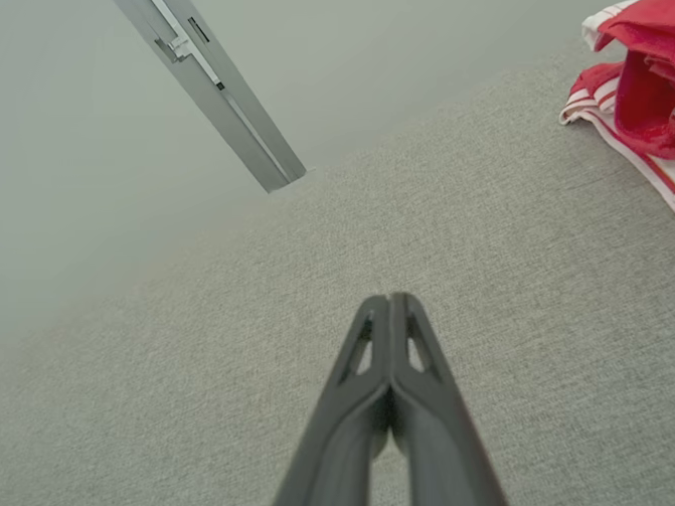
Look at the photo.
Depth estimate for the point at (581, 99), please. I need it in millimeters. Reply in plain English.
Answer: Maybe 288 mm.
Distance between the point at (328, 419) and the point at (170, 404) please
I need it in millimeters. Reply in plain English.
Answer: approx 252 mm
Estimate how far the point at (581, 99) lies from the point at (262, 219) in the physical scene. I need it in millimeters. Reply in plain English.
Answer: Straight line: 262 mm.
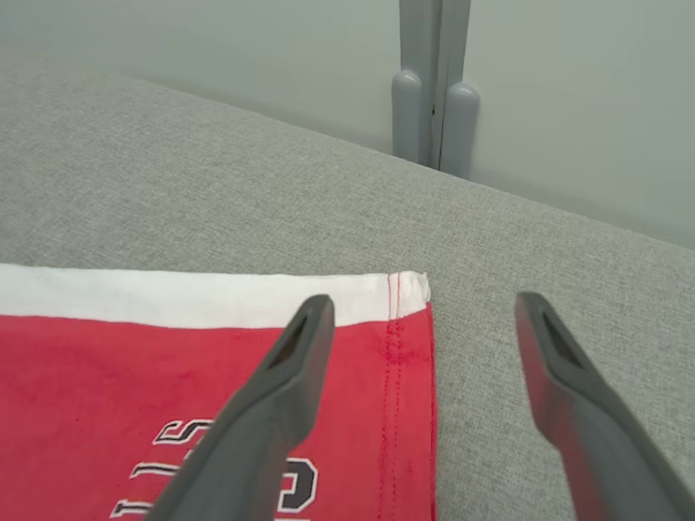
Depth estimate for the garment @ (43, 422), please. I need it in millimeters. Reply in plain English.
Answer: Maybe 181 mm.
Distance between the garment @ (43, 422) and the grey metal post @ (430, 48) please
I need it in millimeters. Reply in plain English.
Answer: approx 490 mm
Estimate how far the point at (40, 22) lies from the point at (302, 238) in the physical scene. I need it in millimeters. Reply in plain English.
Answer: Straight line: 864 mm.
